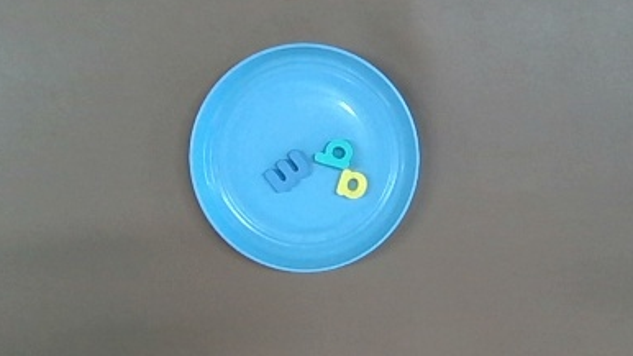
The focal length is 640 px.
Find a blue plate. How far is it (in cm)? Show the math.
Position in the image: (292, 99)
Endpoints: (191, 158), (418, 158)
Size in pixels = 418 - 191 = 227 px
Real size ≈ 19.8 cm
Distance = focal length * real size / size in pixels = 640 * 19.8 / 227 = 55.8 cm
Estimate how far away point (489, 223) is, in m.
0.586
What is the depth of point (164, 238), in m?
0.582
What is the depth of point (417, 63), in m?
0.561
